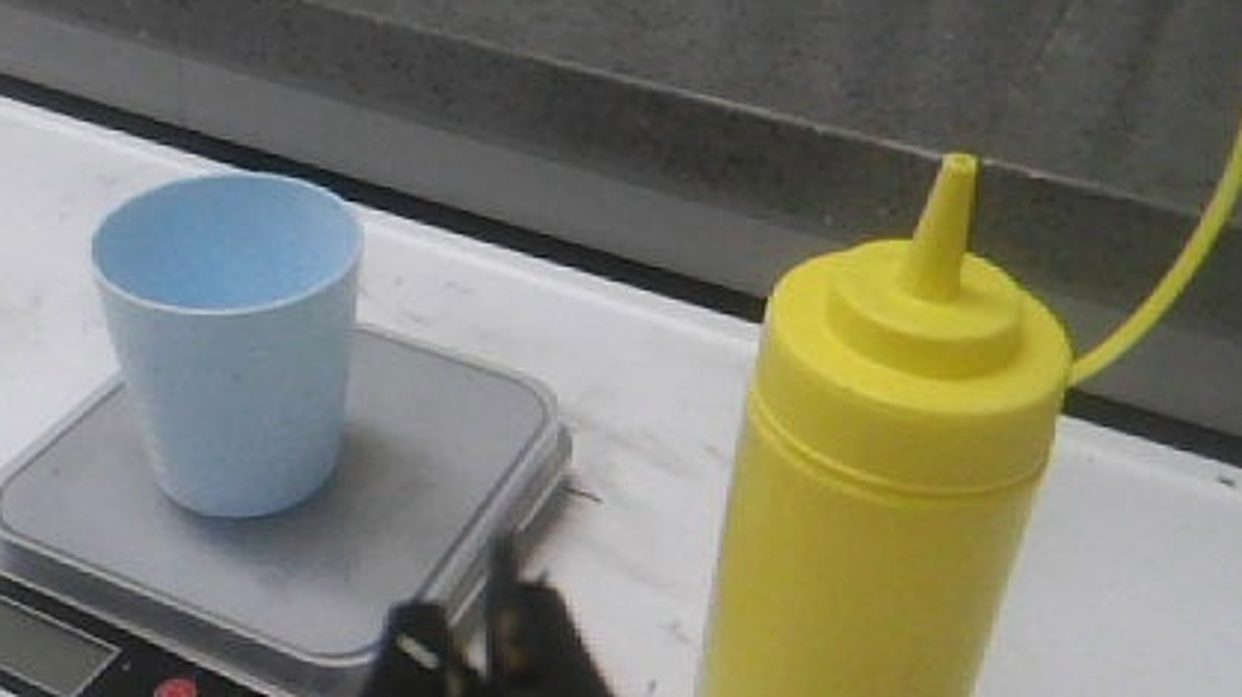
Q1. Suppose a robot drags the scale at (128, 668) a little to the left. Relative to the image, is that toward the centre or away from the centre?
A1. Away from the centre.

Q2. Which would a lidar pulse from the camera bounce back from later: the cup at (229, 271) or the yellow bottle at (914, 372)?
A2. The cup.

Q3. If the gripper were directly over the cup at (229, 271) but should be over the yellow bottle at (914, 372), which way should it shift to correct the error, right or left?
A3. Right.

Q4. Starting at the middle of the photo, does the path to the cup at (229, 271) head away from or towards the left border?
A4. Towards.

